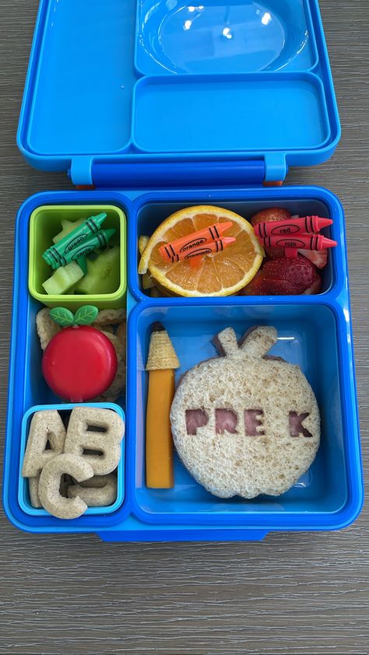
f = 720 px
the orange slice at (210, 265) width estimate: 7.9 centimeters
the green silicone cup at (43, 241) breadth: 6.4 centimeters
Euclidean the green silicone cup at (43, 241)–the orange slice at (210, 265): 11.0 centimeters
